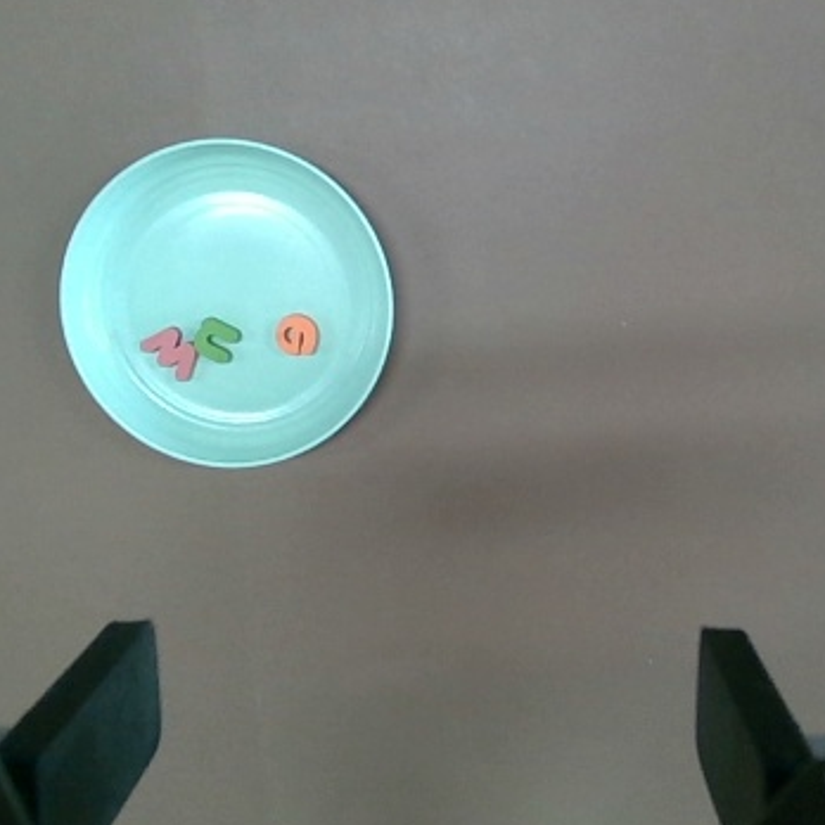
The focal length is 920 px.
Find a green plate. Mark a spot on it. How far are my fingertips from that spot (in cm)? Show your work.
Where the fingertips would meet: pixel (436, 645), depth: about 16.4 cm
Green plate: pixel (231, 224), depth: about 56.1 cm
Ahead = object depth - fingertip depth = 56.1 - 16.4 = 39.7 cm
Right of the fingertips: about -15.2 cm
Down from the fingertips: about -11.4 cm
Distance = sqrt(ahead^2 + right^2 + down^2) = sqrt(39.7^2 + (-15.2)^2 + (-11.4)^2) = 44.0 cm
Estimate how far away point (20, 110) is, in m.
0.555
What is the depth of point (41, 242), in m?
0.567
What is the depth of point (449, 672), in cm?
60.5
